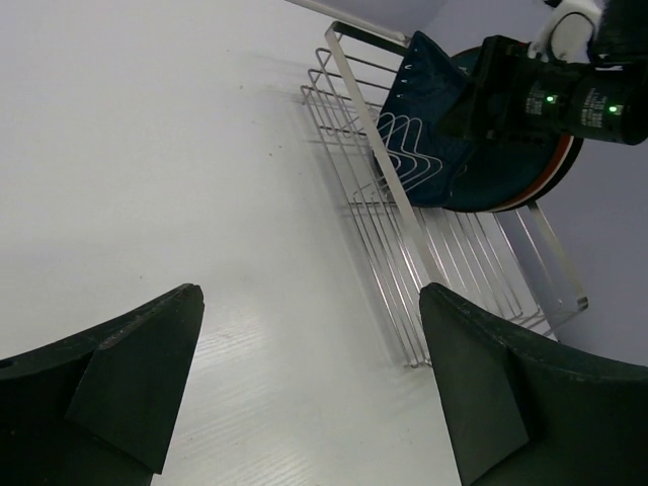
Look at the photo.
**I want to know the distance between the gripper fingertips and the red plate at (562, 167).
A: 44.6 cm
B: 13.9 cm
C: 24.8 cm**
A

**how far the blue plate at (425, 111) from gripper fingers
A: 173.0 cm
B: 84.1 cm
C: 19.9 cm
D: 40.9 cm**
D

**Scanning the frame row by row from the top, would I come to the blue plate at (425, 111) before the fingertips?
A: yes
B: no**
A

